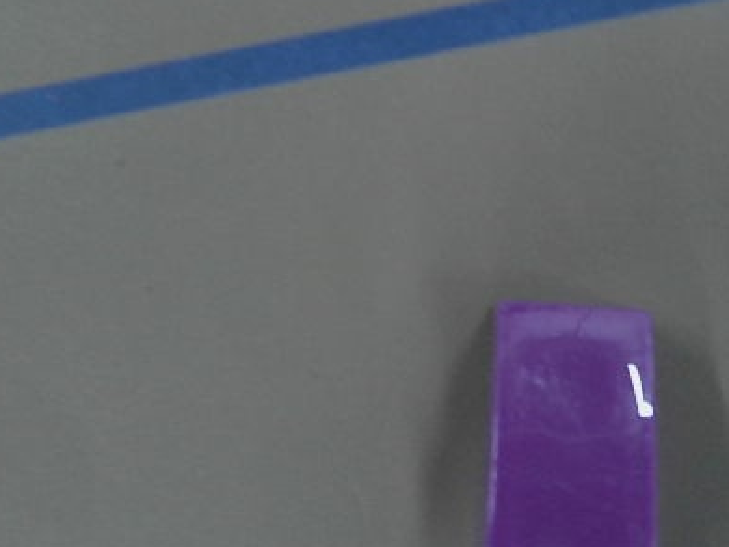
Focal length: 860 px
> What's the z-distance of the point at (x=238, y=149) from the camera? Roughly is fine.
18 cm.
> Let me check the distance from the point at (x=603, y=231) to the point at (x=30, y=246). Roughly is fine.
12 cm.
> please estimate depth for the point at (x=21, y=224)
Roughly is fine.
19 cm.
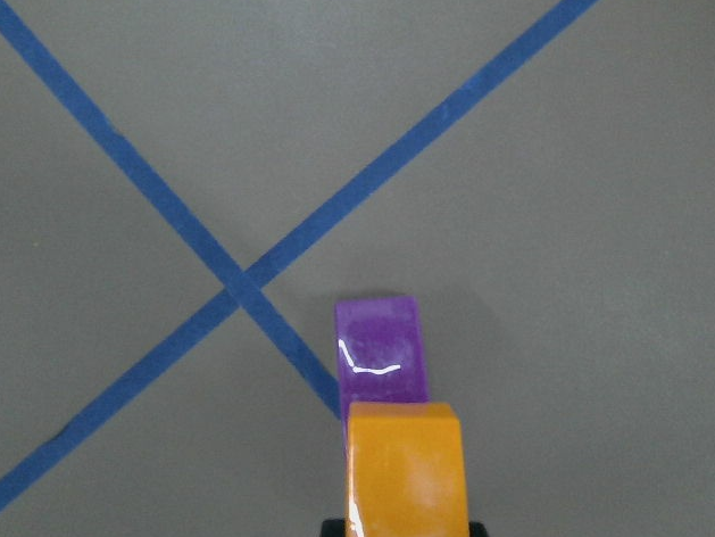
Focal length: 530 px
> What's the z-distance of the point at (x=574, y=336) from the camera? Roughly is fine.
21 cm.
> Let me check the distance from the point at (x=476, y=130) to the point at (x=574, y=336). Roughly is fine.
9 cm.
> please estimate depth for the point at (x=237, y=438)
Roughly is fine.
21 cm.
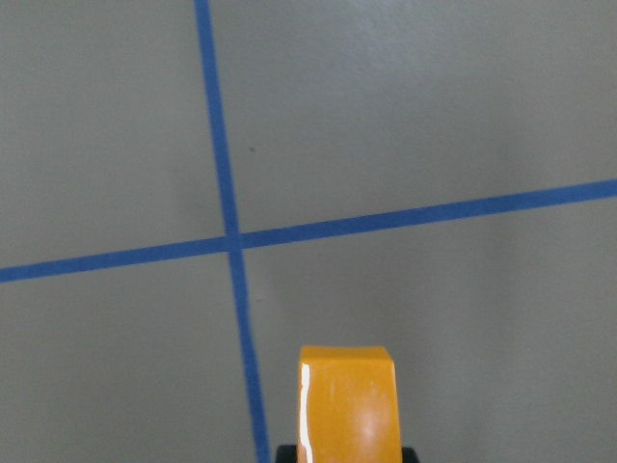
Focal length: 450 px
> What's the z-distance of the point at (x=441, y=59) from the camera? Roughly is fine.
27 cm.
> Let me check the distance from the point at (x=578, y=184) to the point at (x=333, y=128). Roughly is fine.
15 cm.
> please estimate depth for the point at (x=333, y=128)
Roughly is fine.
28 cm.
